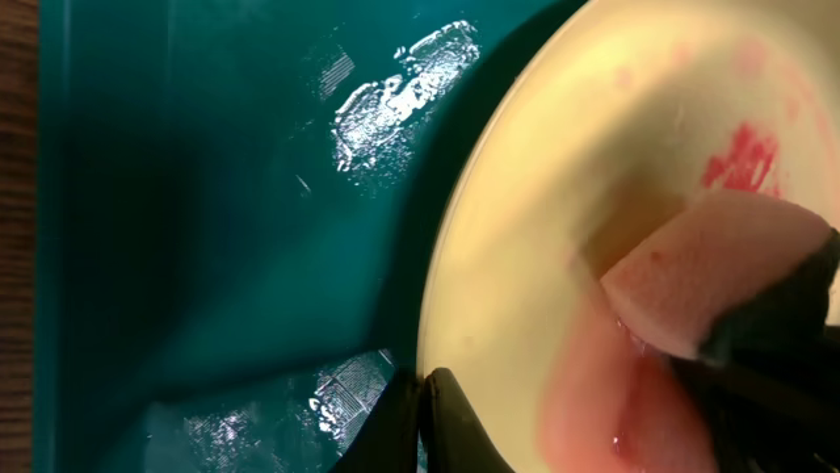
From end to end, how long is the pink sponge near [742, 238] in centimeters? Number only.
4.9
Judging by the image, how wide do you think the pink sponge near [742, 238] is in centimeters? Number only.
2.6
